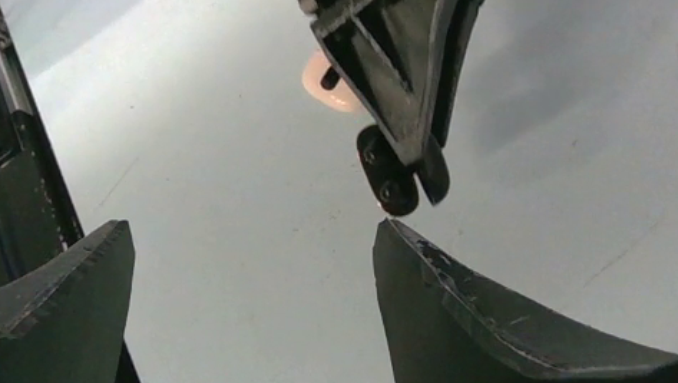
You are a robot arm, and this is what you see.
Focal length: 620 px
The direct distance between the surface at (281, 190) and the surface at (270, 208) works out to 1.6 centimetres.
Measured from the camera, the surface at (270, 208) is 45.4 centimetres away.
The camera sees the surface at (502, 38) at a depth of 43.6 centimetres.
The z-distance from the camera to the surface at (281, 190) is 45.4 centimetres.
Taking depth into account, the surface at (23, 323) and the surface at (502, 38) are 40.8 centimetres apart.
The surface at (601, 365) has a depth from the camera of 6.8 centimetres.
